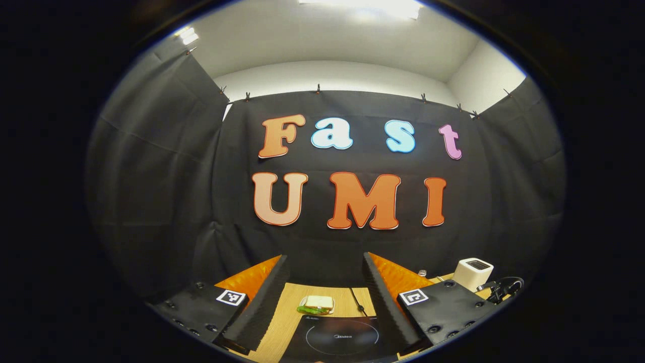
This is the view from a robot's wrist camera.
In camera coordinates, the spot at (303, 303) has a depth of 47.4cm.
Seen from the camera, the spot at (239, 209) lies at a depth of 81.1cm.
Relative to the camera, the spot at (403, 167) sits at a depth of 74.6cm.
